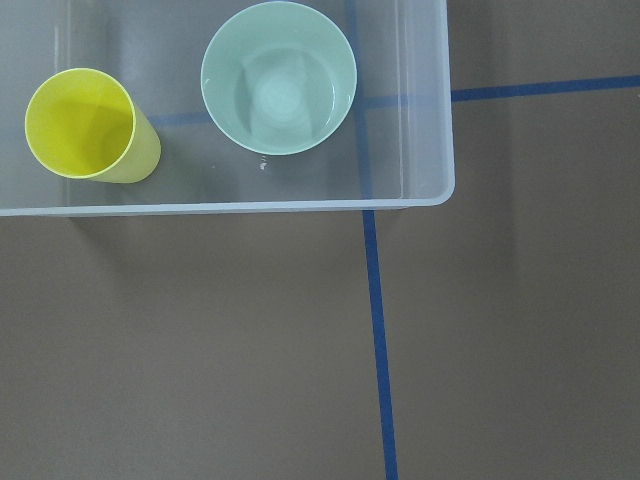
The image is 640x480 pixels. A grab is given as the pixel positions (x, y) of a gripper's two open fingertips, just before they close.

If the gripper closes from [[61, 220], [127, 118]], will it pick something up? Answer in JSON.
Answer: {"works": false, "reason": "slips"}

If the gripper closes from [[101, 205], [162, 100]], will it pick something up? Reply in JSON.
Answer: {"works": false, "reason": "blocked"}

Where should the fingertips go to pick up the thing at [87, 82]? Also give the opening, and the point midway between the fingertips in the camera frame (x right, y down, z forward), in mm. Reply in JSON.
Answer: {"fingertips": [[67, 186], [128, 81]], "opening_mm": 90, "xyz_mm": [-165, -81, 345]}

